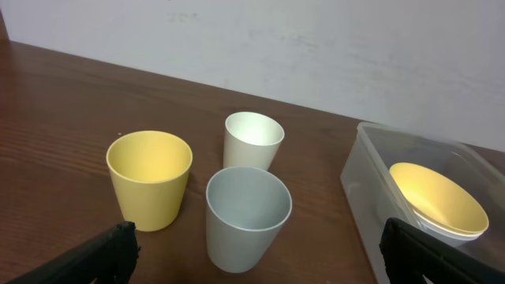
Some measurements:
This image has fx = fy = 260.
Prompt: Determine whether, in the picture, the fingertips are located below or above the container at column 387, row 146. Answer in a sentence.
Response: In the picture, the fingertips are below the container at column 387, row 146.

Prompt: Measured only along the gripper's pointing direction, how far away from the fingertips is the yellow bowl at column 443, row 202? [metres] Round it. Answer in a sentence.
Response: The yellow bowl at column 443, row 202 lies ahead of the gripper tips, along the gripper axis, by 0.21 m.

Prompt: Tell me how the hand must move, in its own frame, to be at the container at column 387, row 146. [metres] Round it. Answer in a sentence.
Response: Measured from the fingertips in the gripper frame, the container at column 387, row 146 lies 0.20 m to the right, 0.10 m down and 0.27 m forward.

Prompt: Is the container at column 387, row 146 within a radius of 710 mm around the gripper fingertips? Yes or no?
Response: Yes

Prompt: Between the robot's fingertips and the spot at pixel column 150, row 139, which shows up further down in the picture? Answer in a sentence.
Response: The robot's fingertips are further down in the picture.

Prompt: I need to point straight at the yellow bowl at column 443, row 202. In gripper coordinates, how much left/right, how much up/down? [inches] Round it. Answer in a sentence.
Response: To center the yellow bowl at column 443, row 202 on the tool axis, the gripper moves 10 in to the right and 6 in down.

